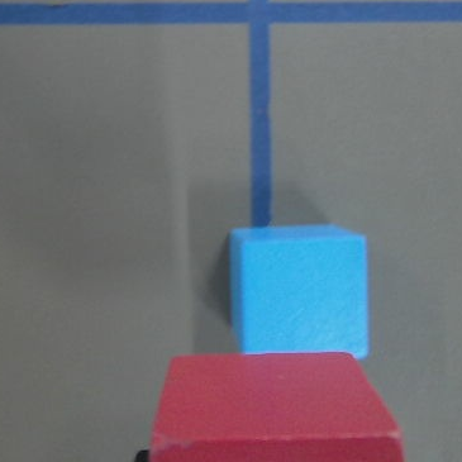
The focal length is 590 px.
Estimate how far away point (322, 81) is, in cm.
28.5
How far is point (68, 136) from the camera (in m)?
0.274
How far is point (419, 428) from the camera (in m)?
0.287
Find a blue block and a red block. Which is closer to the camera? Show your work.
Blue block: at (299, 291), depth ≈ 23.2 cm
Red block: at (232, 408), depth ≈ 13.1 cm
Compare the depths: 13.1 < 23.2
Answer: red block
